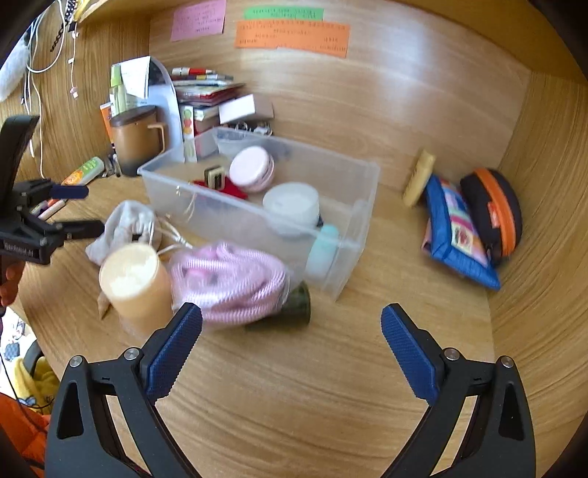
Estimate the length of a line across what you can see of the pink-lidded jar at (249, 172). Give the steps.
Real size ≈ 6.1 cm
Edges: (236, 186), (269, 153)
Size in the image = sqrt((269 - 236)^2 + (186 - 153)^2) = 47 px
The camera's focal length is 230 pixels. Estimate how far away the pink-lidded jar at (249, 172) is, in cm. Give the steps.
Distance from the camera = focal length * real size / size in the image = 230 * 6.1 / 47 = 29.9 cm
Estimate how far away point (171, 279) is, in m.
0.162
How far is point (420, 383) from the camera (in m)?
0.062
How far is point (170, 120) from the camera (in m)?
0.315
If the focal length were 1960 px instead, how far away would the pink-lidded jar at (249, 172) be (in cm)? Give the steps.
Distance from the camera = focal length * real size / size in the image = 1960 * 6.1 / 47 = 254.4 cm
